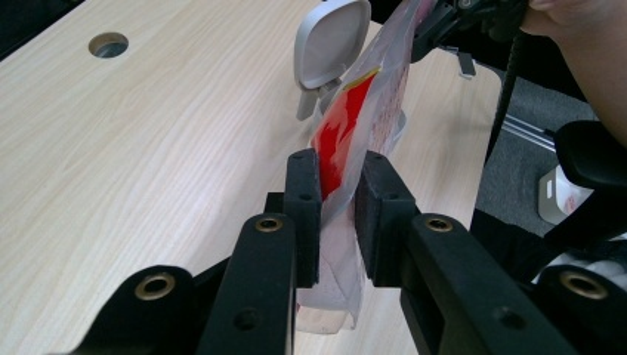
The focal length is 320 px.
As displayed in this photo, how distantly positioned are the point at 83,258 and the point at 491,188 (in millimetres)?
1153

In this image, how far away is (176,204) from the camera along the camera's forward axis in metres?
0.336

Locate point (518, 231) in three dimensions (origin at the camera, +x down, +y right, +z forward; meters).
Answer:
(0.079, 0.300, 0.462)

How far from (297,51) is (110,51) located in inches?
12.85

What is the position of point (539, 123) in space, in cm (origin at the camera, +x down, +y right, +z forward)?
(-21.4, 91.0, 127.1)

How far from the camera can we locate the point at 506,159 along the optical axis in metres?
1.168

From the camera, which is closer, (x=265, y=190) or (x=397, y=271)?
(x=397, y=271)

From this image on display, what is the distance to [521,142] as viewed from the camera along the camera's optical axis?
47.76 inches

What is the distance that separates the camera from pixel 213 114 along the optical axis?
0.393 m

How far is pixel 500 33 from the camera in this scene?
0.884 feet

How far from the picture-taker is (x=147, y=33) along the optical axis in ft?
1.447

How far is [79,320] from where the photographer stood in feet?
0.915

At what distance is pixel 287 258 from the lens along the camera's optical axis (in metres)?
0.066

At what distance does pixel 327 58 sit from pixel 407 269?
236 mm

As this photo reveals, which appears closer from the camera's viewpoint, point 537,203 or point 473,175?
point 473,175

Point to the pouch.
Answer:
(348,148)

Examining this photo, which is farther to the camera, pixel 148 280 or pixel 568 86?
pixel 568 86

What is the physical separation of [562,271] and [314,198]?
0.055 metres
